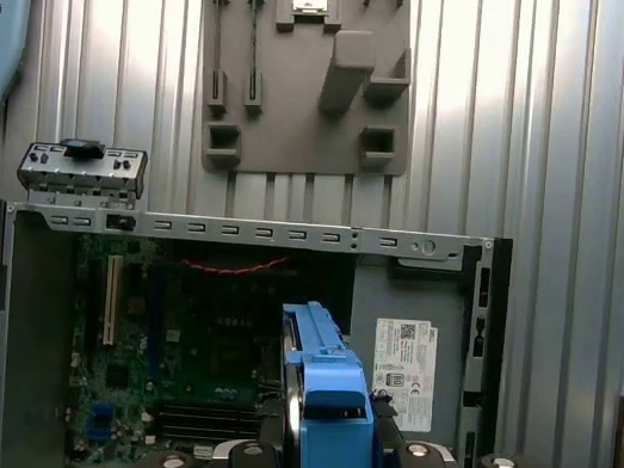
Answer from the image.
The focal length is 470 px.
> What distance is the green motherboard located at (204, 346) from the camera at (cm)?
45.8 centimeters.
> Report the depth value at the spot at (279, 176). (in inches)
18.9 inches.
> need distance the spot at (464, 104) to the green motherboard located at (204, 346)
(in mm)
360 millimeters.
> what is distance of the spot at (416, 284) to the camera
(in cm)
32.7 centimeters.
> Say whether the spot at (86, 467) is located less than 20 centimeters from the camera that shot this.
No.
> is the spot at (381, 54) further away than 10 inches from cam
Yes.
